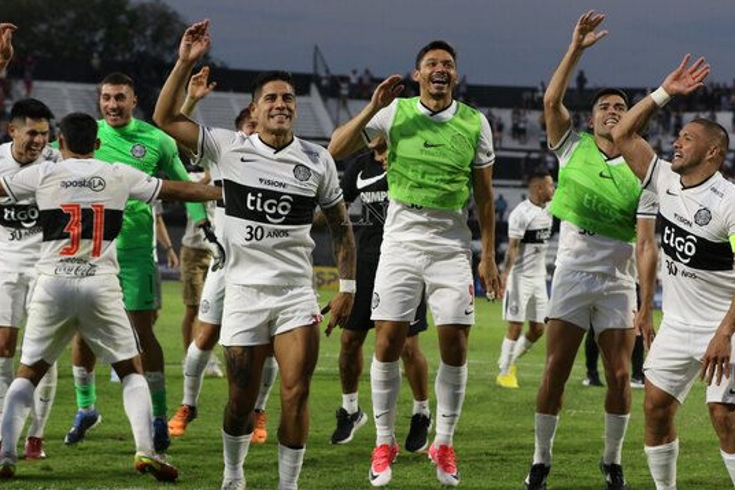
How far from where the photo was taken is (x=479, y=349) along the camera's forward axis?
72.6 feet

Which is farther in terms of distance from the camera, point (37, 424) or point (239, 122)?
point (239, 122)

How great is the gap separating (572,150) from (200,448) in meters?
3.66

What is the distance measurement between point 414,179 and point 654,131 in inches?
2088

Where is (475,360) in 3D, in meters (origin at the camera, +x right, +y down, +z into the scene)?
(1.55, 1.65, 20.19)

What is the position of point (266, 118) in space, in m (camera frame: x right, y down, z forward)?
(-0.57, -0.72, 7.99)

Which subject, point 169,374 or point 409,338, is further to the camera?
point 169,374

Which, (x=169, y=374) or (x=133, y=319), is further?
(x=169, y=374)

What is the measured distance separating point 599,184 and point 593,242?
1.23ft

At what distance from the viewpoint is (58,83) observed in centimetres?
5997

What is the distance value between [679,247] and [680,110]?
55.8m

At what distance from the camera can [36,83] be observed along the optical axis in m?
59.9

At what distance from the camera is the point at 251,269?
7.91 metres

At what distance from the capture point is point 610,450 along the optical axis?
9.04 meters

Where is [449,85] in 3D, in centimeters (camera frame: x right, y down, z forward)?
(54, -105, 926)

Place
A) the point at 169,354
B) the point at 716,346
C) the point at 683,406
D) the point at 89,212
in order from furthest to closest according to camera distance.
the point at 169,354, the point at 683,406, the point at 89,212, the point at 716,346

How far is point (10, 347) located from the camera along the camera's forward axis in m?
10.0

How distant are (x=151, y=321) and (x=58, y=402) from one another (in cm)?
305

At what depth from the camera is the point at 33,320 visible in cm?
865

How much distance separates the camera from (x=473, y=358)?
2042 centimetres

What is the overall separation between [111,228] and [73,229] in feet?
0.79

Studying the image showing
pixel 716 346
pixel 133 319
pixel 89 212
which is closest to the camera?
pixel 716 346

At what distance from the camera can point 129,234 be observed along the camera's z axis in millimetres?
10438
